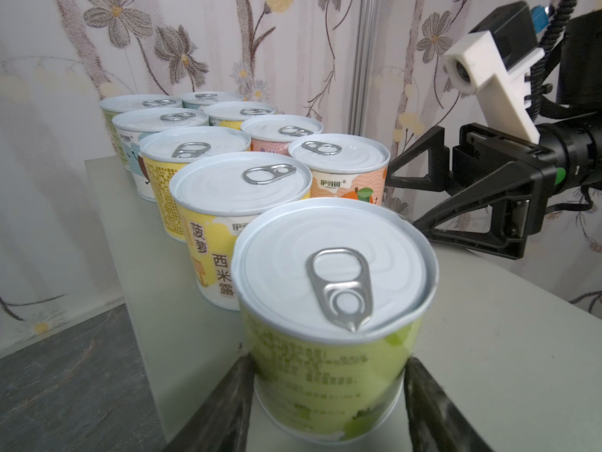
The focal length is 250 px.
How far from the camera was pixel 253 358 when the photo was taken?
91mm

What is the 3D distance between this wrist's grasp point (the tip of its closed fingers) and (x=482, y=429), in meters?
0.070

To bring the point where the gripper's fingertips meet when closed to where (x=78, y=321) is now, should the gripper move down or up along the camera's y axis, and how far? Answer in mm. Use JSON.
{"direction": "down", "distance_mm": 135}

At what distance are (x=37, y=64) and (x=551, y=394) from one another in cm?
68.4

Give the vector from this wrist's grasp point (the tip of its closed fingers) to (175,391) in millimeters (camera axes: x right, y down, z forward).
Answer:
(-64, 17, 23)

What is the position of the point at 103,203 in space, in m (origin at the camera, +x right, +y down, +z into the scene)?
(-0.176, -0.019, 0.248)

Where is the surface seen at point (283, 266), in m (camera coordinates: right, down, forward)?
(-0.005, 0.013, 0.086)

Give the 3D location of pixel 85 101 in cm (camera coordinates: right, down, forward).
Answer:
(-37.1, -20.3, 48.2)

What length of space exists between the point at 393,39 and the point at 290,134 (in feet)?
2.241

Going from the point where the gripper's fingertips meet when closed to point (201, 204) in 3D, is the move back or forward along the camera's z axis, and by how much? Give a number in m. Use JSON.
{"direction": "forward", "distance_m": 0.029}

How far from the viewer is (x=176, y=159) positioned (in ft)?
0.552

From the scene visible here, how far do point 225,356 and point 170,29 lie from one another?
0.593 metres

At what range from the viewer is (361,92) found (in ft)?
2.651

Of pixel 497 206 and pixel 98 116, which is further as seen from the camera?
pixel 98 116

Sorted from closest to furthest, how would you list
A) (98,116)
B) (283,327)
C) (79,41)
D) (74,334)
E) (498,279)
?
(283,327) < (498,279) < (79,41) < (98,116) < (74,334)

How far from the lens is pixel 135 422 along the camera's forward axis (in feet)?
1.387

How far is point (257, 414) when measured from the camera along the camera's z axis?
0.351 feet

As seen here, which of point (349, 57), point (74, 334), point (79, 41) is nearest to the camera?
point (79, 41)

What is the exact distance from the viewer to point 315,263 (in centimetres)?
8.7

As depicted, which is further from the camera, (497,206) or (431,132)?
(431,132)

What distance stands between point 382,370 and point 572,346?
0.133 meters

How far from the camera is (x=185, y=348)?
0.434 feet

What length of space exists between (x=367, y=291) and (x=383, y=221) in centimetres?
4.3

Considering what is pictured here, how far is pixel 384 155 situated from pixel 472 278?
0.102 metres

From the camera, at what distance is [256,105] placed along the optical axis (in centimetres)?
30.1

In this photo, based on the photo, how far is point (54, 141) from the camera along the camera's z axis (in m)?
0.481

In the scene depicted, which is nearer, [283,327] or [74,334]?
[283,327]
